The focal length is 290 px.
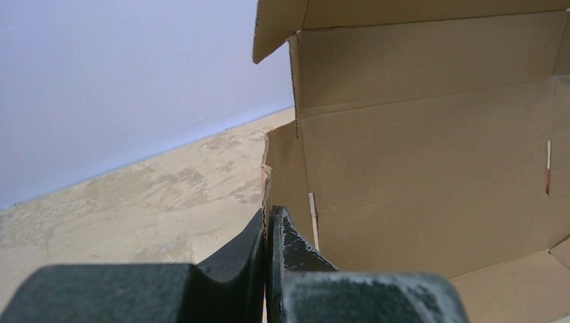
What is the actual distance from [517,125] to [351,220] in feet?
0.571

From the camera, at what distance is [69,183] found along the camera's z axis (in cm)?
50.2

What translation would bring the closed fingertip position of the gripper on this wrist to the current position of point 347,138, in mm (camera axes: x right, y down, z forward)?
(53, -44, 75)

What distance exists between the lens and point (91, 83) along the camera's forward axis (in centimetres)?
46.8

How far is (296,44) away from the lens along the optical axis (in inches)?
7.41

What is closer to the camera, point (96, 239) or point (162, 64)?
point (96, 239)

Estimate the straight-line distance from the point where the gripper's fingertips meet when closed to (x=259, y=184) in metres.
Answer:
0.298

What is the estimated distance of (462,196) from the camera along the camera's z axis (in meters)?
0.260

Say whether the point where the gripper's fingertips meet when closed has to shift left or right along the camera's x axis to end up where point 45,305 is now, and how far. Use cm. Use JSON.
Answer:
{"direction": "left", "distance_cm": 1.8}

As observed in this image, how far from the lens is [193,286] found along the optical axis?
0.036m

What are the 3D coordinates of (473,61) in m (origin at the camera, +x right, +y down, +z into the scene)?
(0.146, -0.081, 0.227)

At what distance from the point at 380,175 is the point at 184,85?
0.435 metres

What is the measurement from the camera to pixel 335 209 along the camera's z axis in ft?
0.763

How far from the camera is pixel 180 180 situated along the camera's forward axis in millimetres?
471

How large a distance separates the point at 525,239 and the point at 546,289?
0.046m

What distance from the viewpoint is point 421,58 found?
0.216m

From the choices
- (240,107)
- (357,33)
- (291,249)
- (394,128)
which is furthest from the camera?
(240,107)

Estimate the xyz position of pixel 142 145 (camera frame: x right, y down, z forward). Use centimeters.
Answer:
(-28.0, -3.5, 54.8)

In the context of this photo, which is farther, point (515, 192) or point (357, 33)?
point (515, 192)

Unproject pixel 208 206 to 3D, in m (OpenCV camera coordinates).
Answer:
(-0.117, 0.061, 0.417)

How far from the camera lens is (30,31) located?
1.336 ft

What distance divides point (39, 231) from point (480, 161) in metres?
0.561

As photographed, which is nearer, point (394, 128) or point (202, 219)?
point (394, 128)

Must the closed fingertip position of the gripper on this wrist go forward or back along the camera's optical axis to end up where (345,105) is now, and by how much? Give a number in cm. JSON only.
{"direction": "forward", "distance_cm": 6.7}

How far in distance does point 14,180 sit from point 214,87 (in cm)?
36.9

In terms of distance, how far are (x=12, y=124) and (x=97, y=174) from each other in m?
0.136

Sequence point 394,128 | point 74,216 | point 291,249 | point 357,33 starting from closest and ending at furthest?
1. point 291,249
2. point 357,33
3. point 394,128
4. point 74,216
